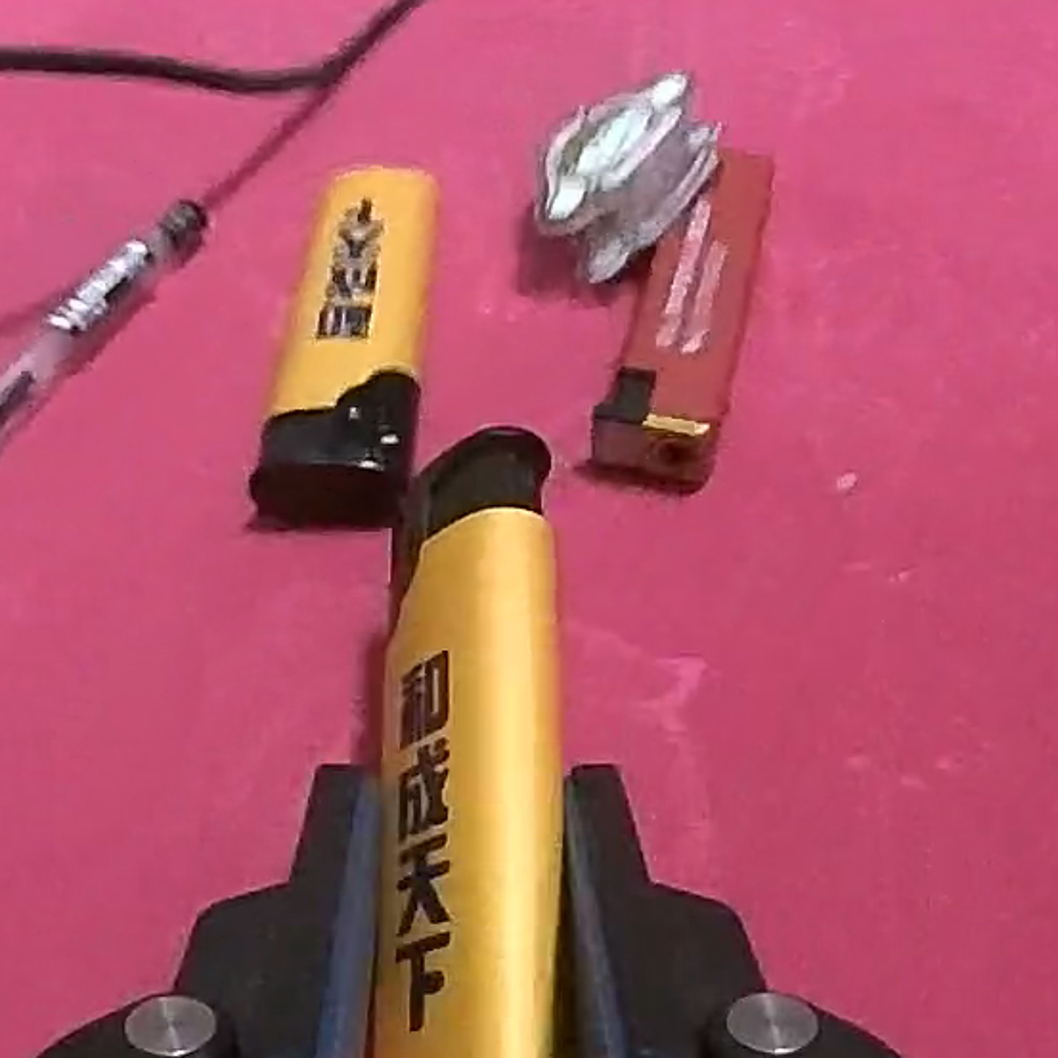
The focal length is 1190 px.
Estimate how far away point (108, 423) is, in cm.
19.9
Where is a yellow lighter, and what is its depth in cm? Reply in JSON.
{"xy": [469, 806], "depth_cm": 11.1}
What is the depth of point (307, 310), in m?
0.195
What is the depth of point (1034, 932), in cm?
13.1
